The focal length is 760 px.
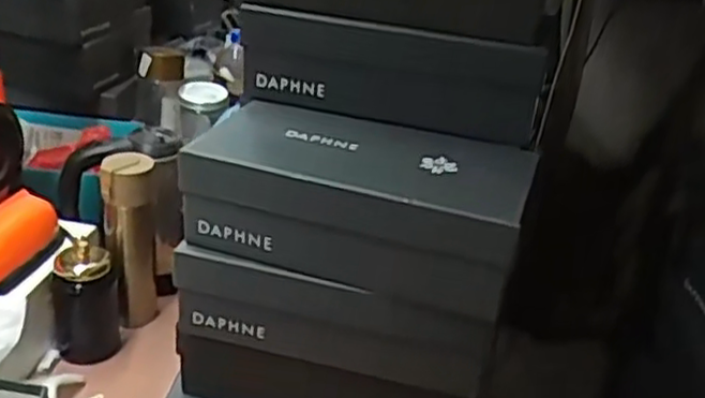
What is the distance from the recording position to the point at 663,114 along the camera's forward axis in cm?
107.7

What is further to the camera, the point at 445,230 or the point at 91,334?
the point at 91,334

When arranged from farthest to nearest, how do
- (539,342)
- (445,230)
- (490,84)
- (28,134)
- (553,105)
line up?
(28,134) → (539,342) → (553,105) → (490,84) → (445,230)

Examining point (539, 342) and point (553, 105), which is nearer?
point (553, 105)

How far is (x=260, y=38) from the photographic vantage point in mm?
774

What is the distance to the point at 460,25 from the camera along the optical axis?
68.0 centimetres

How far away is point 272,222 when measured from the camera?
0.651 m

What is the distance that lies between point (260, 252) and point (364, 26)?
23.2cm

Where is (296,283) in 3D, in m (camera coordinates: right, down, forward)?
(-0.050, 0.075, 0.672)

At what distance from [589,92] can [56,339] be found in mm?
776

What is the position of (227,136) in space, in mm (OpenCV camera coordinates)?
(-113, -56, 682)

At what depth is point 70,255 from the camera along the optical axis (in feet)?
2.961

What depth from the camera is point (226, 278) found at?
0.688 metres

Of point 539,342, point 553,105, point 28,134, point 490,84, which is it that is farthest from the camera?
point 28,134

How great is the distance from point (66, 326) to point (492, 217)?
612 millimetres

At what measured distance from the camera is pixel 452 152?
69.2 centimetres

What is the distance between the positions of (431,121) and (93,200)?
0.573 m

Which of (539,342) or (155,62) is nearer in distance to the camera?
(539,342)

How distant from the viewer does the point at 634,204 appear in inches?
42.69

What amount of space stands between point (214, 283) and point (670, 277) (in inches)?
30.32

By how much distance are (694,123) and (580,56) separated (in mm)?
219

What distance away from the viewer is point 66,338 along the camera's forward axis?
960 mm

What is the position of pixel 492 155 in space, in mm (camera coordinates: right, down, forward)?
(133, -42, 717)
